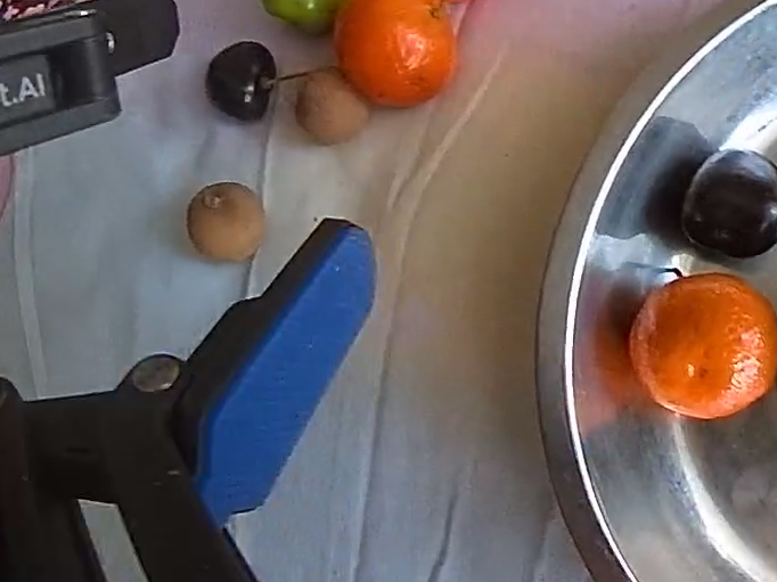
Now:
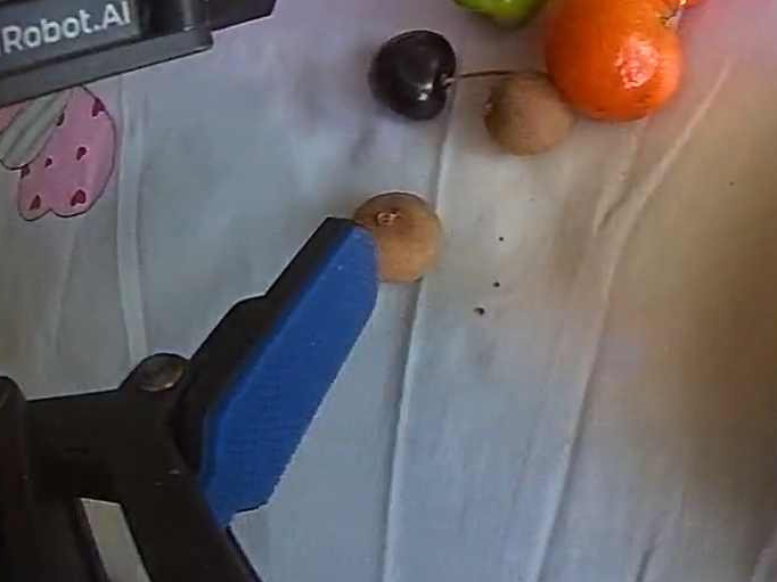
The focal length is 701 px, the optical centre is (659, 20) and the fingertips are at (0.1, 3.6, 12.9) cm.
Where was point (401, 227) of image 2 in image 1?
[225, 209]
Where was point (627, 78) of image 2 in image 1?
[398, 63]
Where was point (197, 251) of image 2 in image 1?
[79, 260]
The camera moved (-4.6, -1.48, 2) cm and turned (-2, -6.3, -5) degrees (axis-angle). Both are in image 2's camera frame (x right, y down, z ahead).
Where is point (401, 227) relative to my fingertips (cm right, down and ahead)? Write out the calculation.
Match in image 1: (225, 209)
Lens distortion: too large to triangulate
Estimated depth: about 17.1 cm
Right of the camera: about -6.8 cm
Down from the camera: about 5.5 cm
From the fingertips = (right, down, depth) - fingertips = (-6.8, 5.5, 17.1) - (0.1, 3.6, 12.9) = (-6.9, 1.9, 4.2) cm
Would closing now pinch that exact spot? no
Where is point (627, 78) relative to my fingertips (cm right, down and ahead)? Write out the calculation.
Match in image 1: (398, 63)
Lens distortion: too large to triangulate
Estimated depth: about 18.2 cm
Right of the camera = (x - centre x) * depth / focal length = (627 - 659) * 18.2 / 701 = -0.8 cm
Down from the camera = (y - centre y) * depth / focal length = (78 - 20) * 18.2 / 701 = 1.5 cm
From the fingertips = (right, down, depth) - fingertips = (-0.8, 1.5, 18.2) - (0.1, 3.6, 12.9) = (-0.9, -2.1, 5.3) cm
Would closing now pinch that exact spot? no
